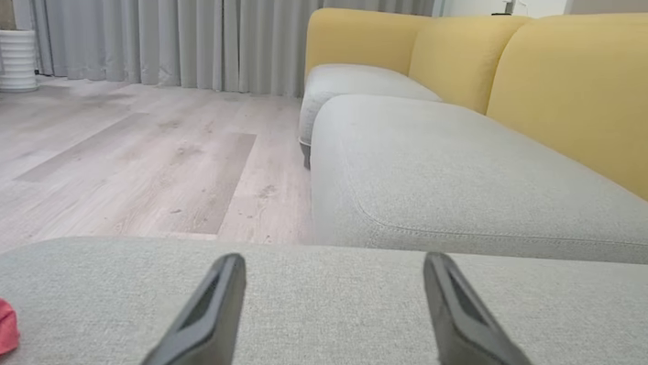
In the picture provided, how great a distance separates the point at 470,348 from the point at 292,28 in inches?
147.05

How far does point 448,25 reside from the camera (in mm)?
2220

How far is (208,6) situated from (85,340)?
3.62m

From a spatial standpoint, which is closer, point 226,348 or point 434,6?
point 226,348

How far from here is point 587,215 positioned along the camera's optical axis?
2.134 ft

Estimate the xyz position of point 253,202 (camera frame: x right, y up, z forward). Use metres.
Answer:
(-0.235, -0.067, 1.511)

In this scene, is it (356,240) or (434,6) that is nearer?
(356,240)

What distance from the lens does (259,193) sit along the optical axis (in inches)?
63.02

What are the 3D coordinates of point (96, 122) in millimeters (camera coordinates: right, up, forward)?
(-1172, 308, 2372)

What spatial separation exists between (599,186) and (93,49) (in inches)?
146.83

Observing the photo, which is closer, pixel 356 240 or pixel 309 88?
pixel 356 240

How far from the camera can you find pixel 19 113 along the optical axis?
7.870 feet

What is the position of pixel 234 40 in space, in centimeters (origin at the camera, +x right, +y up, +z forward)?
(-68.9, 108.5, 360.6)

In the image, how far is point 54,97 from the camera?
284.3cm

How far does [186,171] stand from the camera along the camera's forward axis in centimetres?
176.5

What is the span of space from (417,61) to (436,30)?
31.1 cm

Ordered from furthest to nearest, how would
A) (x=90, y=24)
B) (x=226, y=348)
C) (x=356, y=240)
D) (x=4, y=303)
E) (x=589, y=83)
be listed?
1. (x=90, y=24)
2. (x=589, y=83)
3. (x=356, y=240)
4. (x=4, y=303)
5. (x=226, y=348)

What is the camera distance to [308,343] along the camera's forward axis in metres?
0.28

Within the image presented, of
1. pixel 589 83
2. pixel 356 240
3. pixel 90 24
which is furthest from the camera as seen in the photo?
pixel 90 24

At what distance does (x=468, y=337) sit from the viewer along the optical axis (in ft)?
0.25

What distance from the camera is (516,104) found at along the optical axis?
1.42m

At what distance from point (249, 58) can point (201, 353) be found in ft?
12.32

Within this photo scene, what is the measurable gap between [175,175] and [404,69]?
168.9cm
